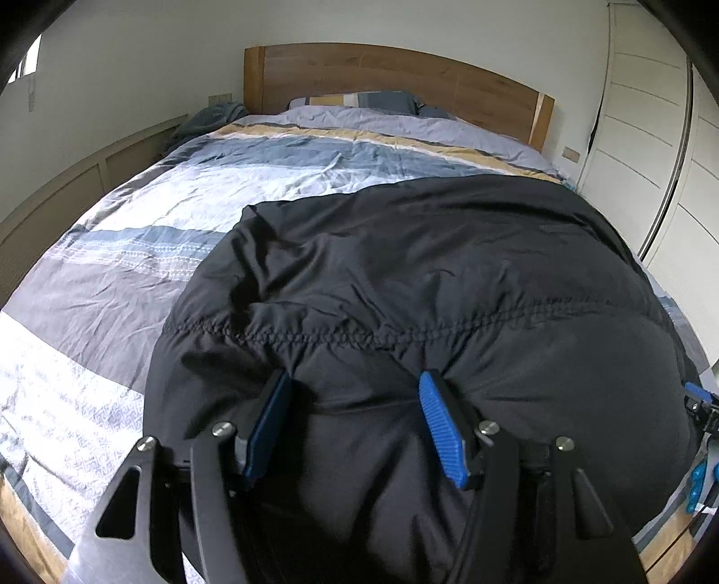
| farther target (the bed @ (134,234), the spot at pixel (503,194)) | bed @ (134,234) |
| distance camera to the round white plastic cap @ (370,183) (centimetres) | no round white plastic cap visible |
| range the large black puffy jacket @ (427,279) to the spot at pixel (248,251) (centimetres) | 12.1 |
